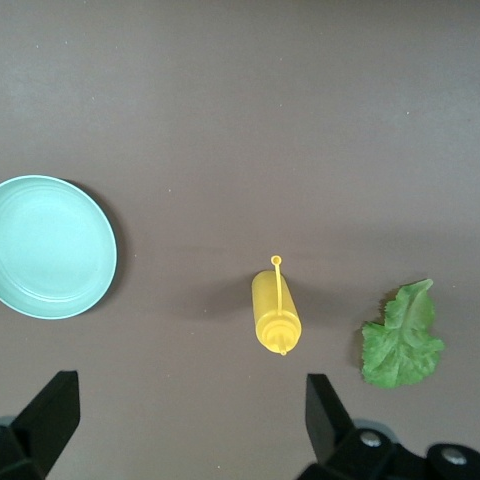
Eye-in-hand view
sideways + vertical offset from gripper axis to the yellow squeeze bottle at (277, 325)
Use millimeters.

Move the gripper 69 mm right and 51 mm down.

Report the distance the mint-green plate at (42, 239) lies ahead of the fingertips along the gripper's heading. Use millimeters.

The mint-green plate at (42, 239): 373 mm.

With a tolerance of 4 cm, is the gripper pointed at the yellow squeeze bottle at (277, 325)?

No.

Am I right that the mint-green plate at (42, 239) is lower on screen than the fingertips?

No.

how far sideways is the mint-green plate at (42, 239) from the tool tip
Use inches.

9.1 in left, approximately.

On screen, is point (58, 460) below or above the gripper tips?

In the image, point (58, 460) is below the gripper tips.

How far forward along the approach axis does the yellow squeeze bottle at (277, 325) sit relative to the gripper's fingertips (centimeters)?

22.1 cm forward.

